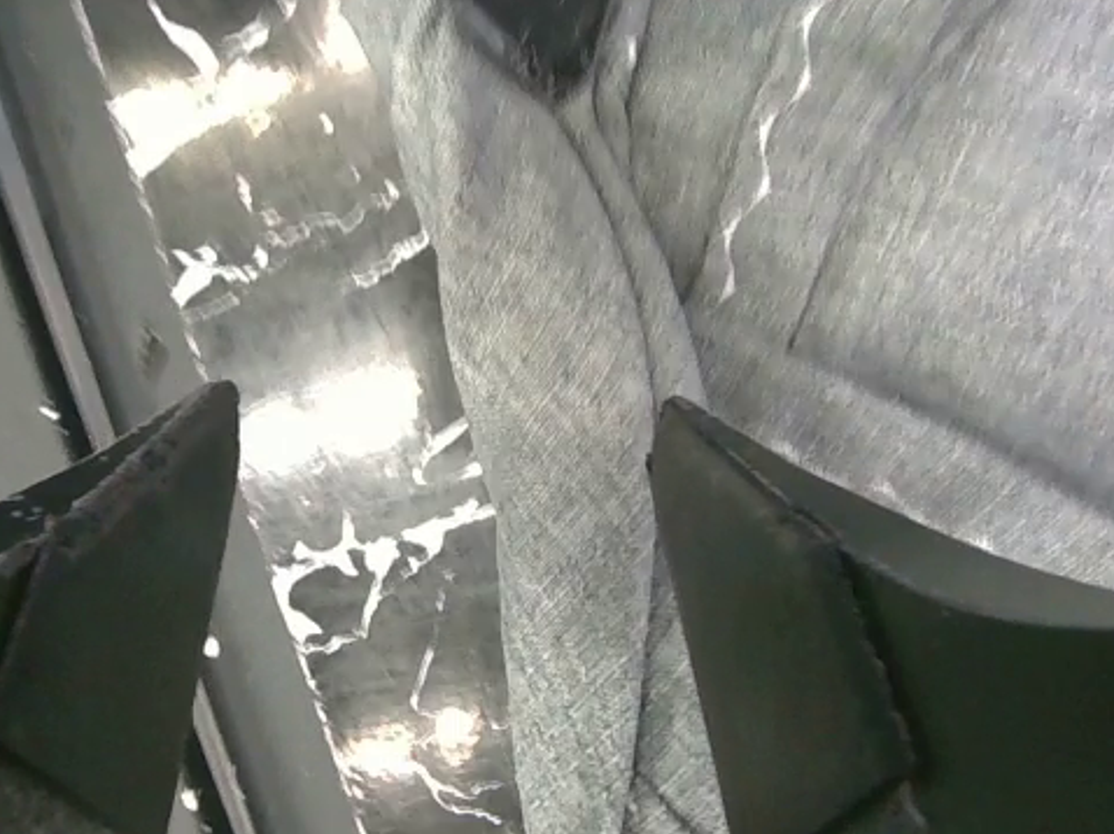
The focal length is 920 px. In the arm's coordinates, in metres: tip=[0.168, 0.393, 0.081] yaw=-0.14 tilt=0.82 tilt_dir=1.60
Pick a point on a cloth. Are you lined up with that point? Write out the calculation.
Cloth: at (851, 182)
Where the gripper would land if lowered vertically: (466, 382)
Error right in the picture ≈ 0.081 m
Error up in the picture ≈ 0.040 m
Picture right, in the arm's axes = (cos(yaw), sin(yaw)) = (cos(-0.14), sin(-0.14)) = (0.990, -0.140)
Picture up, in the arm's axes = (-sin(yaw), cos(yaw)) = (0.140, 0.990)
Move = error right × picture right + error up × picture up = 0.081 × (0.990, -0.140) + 0.040 × (0.140, 0.990) = (0.086, 0.028) m
Target = tip + move = (0.168, 0.393) + (0.086, 0.028) = (0.254, 0.421) m
Distance to move = √(0.086² + 0.028²) = 0.090 m
Lined up (within 0.02 m)? 0.090 ≥ 0.02, so no
